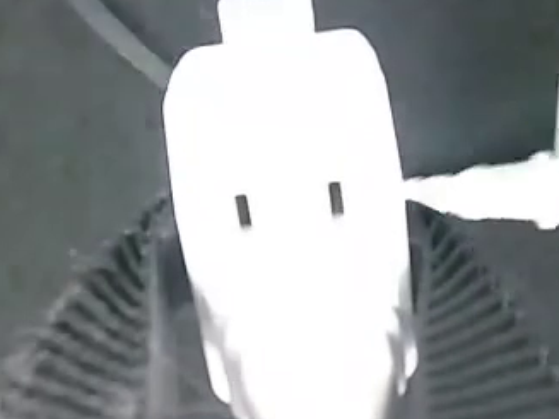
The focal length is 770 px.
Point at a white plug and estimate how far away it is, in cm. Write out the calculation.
Pixel: (281, 144)
Edge pixels: (190, 278), (407, 254)
Apparent size = sqrt((407 - 190)^2 + (278 - 254)^2) = 218 px
True size: about 3.1 cm
Depth = focal length * true size / apparent size = 770 * 3.1 / 218 = 10.9 cm
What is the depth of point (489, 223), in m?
0.19
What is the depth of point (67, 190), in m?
0.19
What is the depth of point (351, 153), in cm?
11.1
